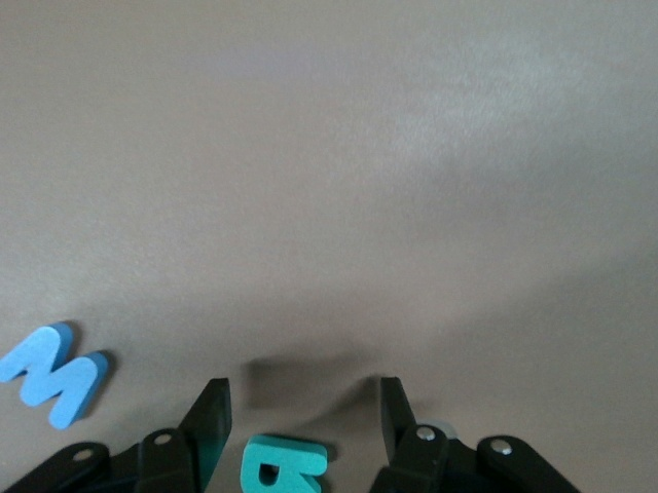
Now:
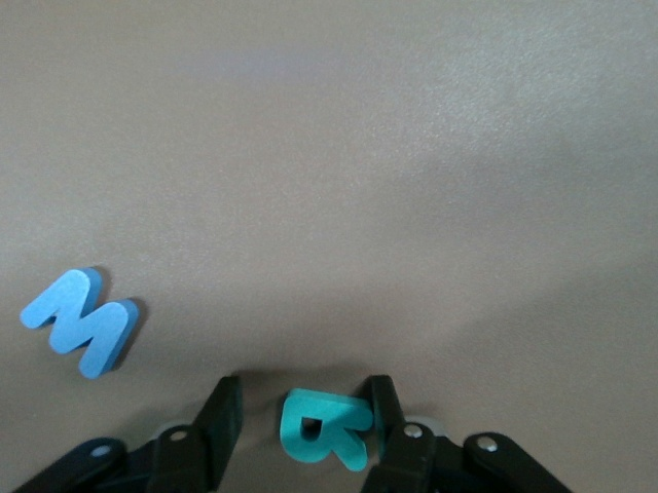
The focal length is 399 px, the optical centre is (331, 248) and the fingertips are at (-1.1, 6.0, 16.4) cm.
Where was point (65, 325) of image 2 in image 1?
[35, 378]
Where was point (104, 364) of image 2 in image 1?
[73, 414]
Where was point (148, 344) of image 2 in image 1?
[117, 394]
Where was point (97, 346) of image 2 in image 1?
[66, 398]
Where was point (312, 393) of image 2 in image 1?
[270, 440]
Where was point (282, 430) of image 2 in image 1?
[242, 476]
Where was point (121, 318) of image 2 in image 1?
[91, 372]
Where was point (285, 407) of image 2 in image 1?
[244, 454]
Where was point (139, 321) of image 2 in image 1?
[108, 374]
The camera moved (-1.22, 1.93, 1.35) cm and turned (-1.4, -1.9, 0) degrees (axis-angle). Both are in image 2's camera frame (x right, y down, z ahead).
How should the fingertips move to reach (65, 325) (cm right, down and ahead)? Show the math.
In image 1: (35, 378)
Lens distortion: small
Without the rotation = (35, 378) rotated by (1.4, 1.9, 0) degrees = (57, 364)
Parallax in y = 364 - 325 = 39 px
Pixels from centre = 364 - 248 = 116 px
Depth = (focal length * move down - pixels from centre * move ahead) / parallax = (399 * 1.93 - 116 * 1.35) / 39 = (770.07 - 156.6) / 39 = 613.47 / 39 = 15.7 cm
Right of the camera: about -10.6 cm
Down from the camera: about 3.1 cm
From the fingertips = (right, down, depth) - fingertips = (-10.6, 3.1, 15.7) - (-1.1, 6.0, 16.4) = (-9.5, -2.9, -0.7) cm
Between the fingers? no
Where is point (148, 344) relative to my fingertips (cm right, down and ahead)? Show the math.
In image 1: (117, 394)
Lens distortion: small
Without the rotation = (117, 394) rotated by (1.4, 1.9, 0) degrees = (135, 381)
Parallax in y = 381 - 344 = 37 px
Pixels from centre = 381 - 248 = 133 px
Depth = (focal length * move down - pixels from centre * move ahead) / parallax = (399 * 1.93 - 133 * 1.35) / 37 = (770.07 - 179.55) / 37 = 590.52 / 37 = 16.0 cm
Right of the camera = (x - centre x) * depth / focal length = (148 - 331) * 16.0 / 399 = -7.3 cm
Down from the camera = (y - centre y) * depth / focal length = (344 - 248) * 16.0 / 399 = 3.8 cm
From the fingertips = (right, down, depth) - fingertips = (-7.3, 3.8, 16.0) - (-1.1, 6.0, 16.4) = (-6.2, -2.2, -0.4) cm
Between the fingers? no
